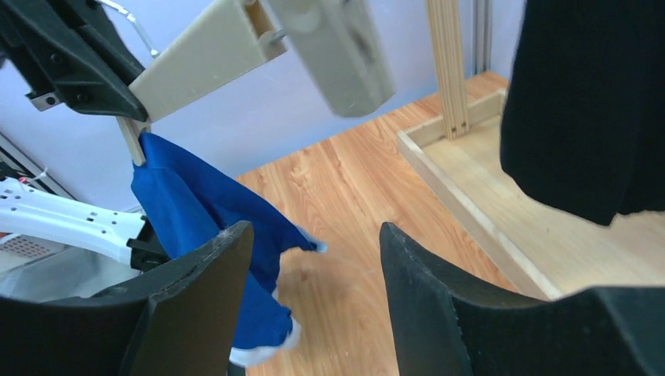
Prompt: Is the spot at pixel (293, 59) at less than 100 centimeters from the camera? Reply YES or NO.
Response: YES

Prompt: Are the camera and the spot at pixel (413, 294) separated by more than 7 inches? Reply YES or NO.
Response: NO

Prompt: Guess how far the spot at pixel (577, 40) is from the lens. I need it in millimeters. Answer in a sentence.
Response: The spot at pixel (577, 40) appears at a camera distance of 165 millimeters.

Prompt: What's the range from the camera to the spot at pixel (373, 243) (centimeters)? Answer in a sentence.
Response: Looking through the camera, the spot at pixel (373, 243) is about 55.3 centimeters away.

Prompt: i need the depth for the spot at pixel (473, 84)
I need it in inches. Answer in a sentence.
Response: The spot at pixel (473, 84) sits 31.8 inches from the camera.

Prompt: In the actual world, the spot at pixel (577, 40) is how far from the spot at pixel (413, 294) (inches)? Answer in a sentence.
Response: Measured point to point, the spot at pixel (577, 40) and the spot at pixel (413, 294) are 6.3 inches apart.

